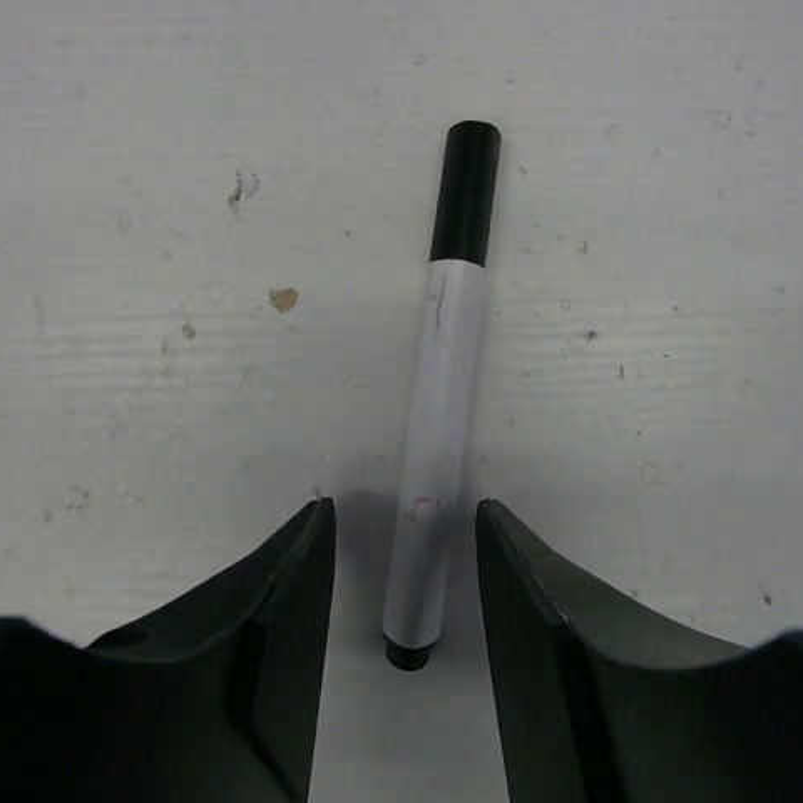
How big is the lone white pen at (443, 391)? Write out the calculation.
Real span ≈ 12.4 cm
Edges: (406, 670), (480, 122)
Apparent span = √((480 - 406)² + (670 - 122)²) = 553 px
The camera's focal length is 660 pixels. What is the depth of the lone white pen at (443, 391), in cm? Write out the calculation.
Distance from the camera = focal length × real span / apparent span = 660 × 12.4 / 553 = 14.8 cm
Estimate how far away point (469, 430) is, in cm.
15.4
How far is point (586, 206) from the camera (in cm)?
15.1
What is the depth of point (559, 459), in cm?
15.4
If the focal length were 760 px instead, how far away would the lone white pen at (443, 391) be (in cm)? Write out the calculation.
Distance from the camera = focal length × real span / apparent span = 760 × 12.4 / 553 = 17.0 cm
